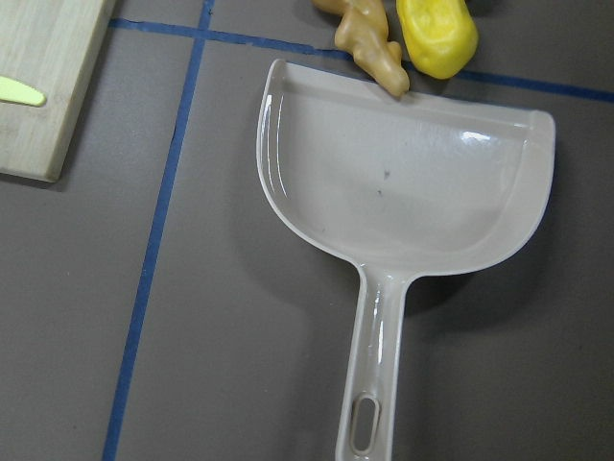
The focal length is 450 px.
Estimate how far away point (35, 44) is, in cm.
38.0
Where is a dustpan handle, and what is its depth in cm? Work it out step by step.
Location: (367, 410)
Opposite edges: (349, 363), (397, 368)
Size in pixels = sqrt((397 - 349)^2 + (368 - 363)^2) = 48 px
Physical size ≈ 2.9 cm
Depth = focal length * physical size / size in pixels = 450 * 2.9 / 48 = 27.2 cm
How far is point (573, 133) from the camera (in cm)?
37.8
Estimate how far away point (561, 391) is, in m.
0.340
